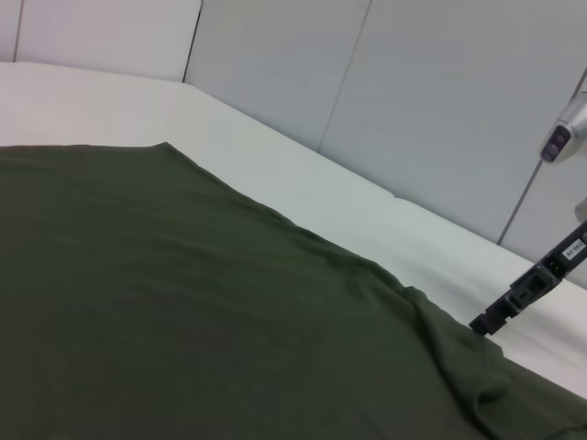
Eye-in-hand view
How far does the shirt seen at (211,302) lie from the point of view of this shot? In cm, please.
46.4
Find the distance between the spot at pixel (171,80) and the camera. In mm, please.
1220
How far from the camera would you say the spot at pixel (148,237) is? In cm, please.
53.1
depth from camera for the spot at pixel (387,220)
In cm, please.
83.0
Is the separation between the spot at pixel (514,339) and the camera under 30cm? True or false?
false
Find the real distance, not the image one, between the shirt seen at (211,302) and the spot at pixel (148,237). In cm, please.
10.9
